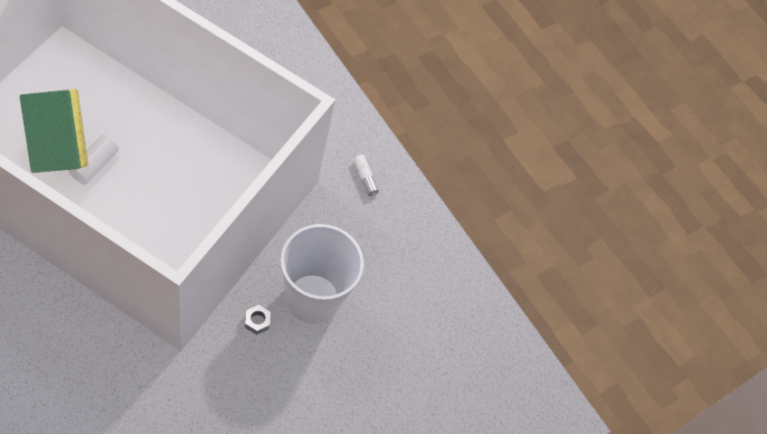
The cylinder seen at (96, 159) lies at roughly 1130 mm from the camera.
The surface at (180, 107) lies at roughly 1209 mm from the camera.
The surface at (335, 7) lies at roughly 2492 mm from the camera.
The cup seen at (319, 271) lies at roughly 1125 mm from the camera.
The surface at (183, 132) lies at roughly 1193 mm from the camera.
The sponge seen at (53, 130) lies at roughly 1089 mm from the camera.
